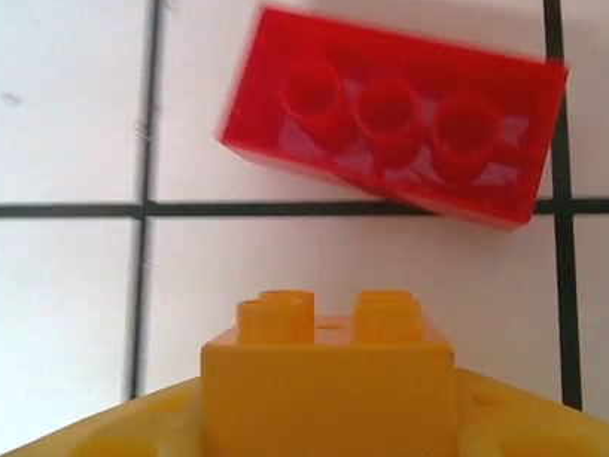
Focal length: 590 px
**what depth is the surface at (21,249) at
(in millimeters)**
156 millimeters, roughly.

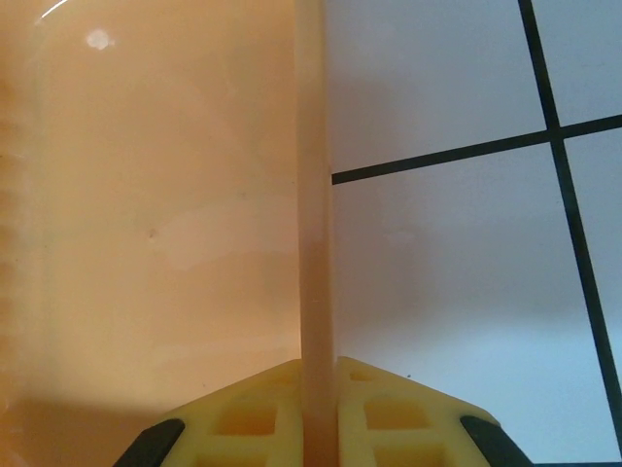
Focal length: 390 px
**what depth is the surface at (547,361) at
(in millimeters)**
115 millimeters, roughly.

